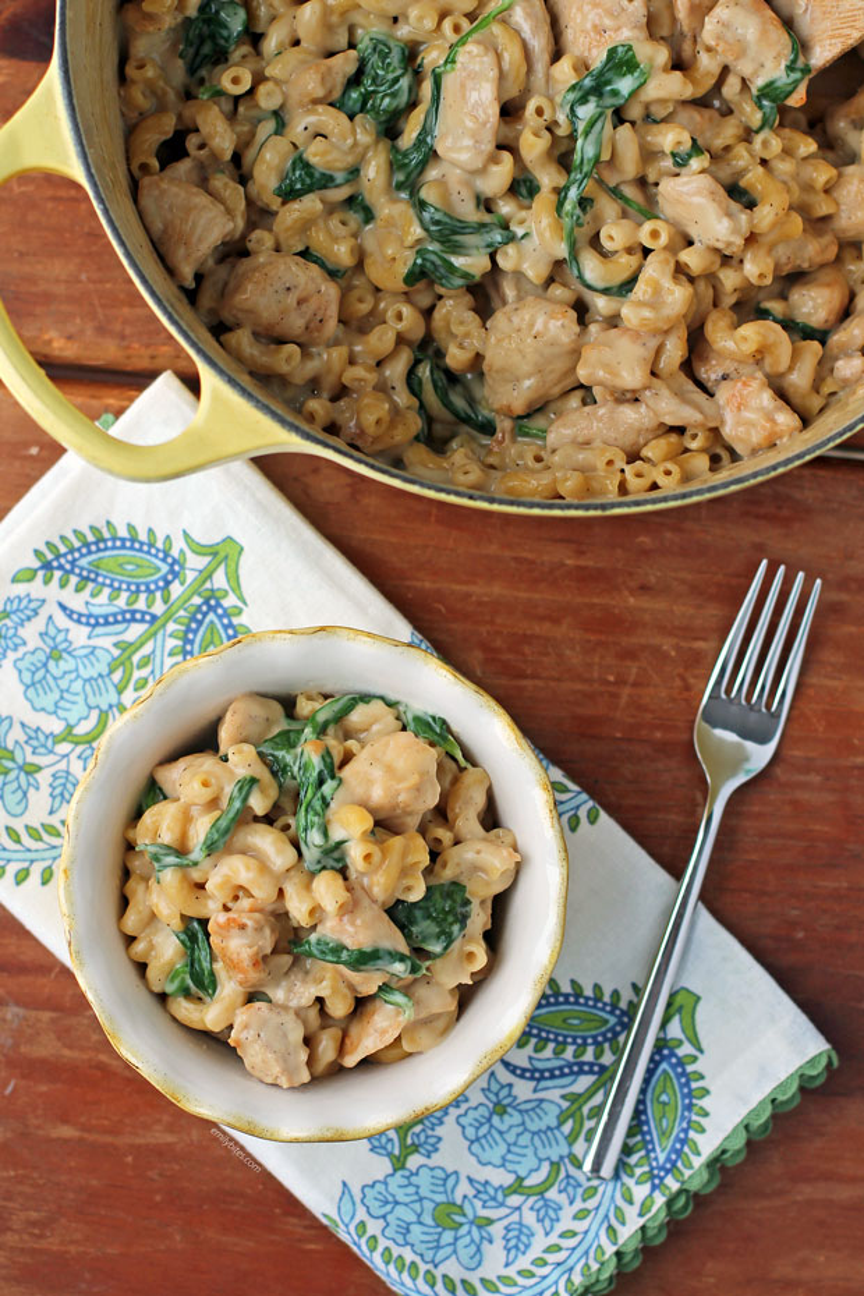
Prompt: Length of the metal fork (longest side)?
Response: around 0.199 m

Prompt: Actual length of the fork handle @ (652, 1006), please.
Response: It measures roughly 0.122 m.

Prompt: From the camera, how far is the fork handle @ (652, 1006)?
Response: About 0.547 m from the camera.

